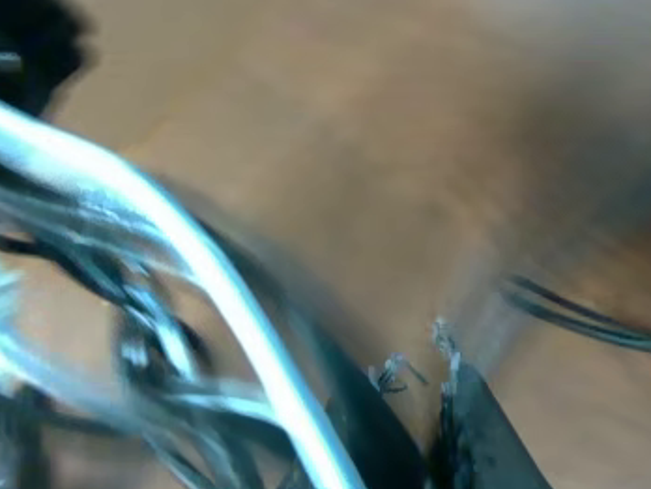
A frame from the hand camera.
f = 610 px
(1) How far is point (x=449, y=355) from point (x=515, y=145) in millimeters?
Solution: 156 mm.
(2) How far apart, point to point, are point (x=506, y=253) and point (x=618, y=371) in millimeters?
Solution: 103 mm.
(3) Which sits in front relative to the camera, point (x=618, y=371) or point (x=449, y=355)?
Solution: Point (x=618, y=371).
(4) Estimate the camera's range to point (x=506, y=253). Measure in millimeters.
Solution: 354 mm.
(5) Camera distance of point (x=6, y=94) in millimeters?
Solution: 209 mm.
